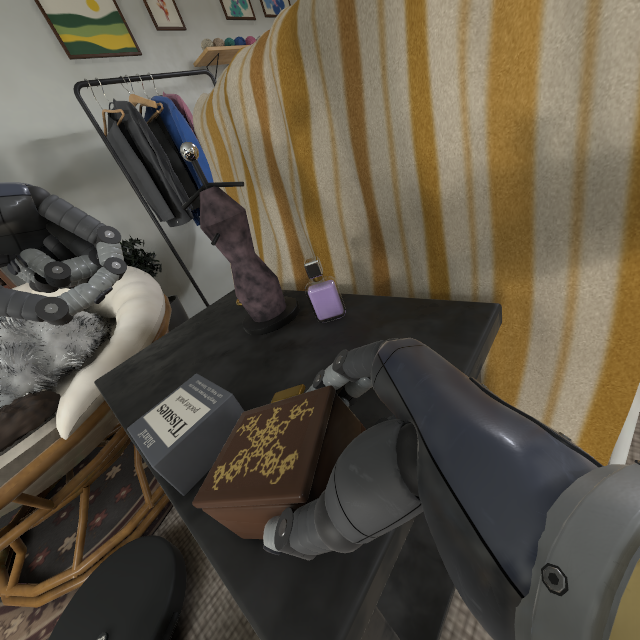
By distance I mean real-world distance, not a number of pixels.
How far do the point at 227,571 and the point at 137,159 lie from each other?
6.200ft

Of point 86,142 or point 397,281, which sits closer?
point 397,281

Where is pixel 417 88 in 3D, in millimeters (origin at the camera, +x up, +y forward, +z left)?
(278, 338, -117)

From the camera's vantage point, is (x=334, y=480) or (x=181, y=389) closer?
(x=334, y=480)

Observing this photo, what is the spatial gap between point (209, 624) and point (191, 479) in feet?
2.334

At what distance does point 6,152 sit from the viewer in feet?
4.730

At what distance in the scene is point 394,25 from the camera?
0.337 meters

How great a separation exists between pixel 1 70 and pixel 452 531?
246.0cm

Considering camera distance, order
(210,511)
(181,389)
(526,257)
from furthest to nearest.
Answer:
(526,257)
(181,389)
(210,511)

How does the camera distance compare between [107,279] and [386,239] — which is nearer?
[107,279]

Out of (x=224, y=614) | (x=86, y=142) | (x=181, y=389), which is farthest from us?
(x=86, y=142)

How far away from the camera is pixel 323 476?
145mm

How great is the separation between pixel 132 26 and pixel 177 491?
2686 mm

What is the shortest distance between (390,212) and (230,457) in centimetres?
39.0

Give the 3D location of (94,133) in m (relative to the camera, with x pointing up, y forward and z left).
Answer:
(1.110, 1.676, 1.342)

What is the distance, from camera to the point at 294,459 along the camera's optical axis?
14.9 cm

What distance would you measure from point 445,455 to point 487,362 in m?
0.390

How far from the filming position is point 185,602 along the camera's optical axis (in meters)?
0.701

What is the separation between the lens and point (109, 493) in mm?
1078

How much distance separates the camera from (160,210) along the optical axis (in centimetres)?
168.1

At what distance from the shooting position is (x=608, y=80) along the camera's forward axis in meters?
0.235

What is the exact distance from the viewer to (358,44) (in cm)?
37.6

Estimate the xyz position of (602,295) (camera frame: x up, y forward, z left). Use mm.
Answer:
(25, 291, -292)
